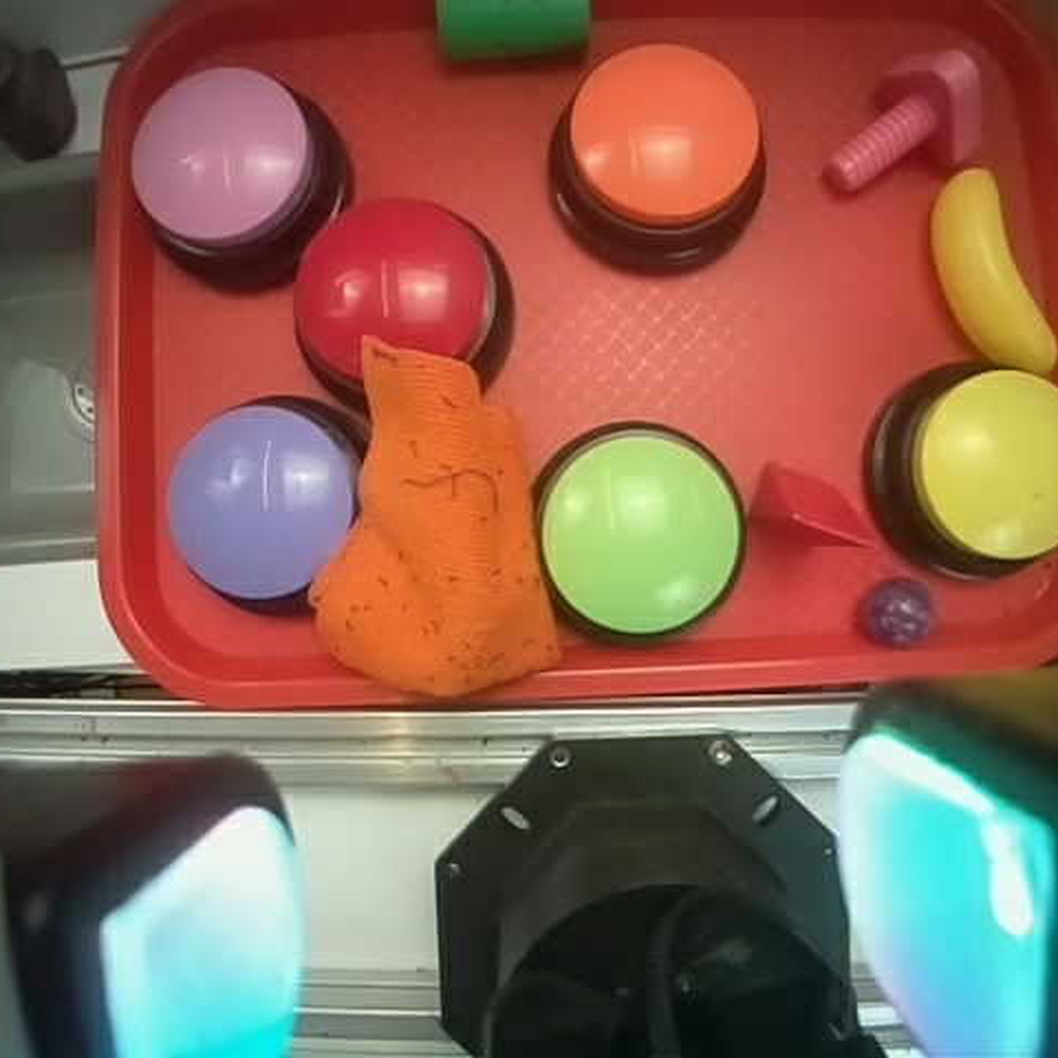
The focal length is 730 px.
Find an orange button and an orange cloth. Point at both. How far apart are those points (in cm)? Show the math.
Orange button: at (662, 139), depth ≈ 26.2 cm
Orange cloth: at (435, 532), depth ≈ 23.5 cm
Offset in the image plane ≈ 16.4 cm
Depth offset = 26.2 − 23.5 = 2.7 cm
Distance = √(offset in the image plane² + depth offset²) = √(16.4² + 2.7²) = 16.6 cm
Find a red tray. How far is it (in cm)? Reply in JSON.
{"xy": [785, 307], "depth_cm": 29.8}
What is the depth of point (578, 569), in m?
0.259
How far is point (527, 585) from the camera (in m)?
0.256
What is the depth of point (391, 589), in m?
0.253
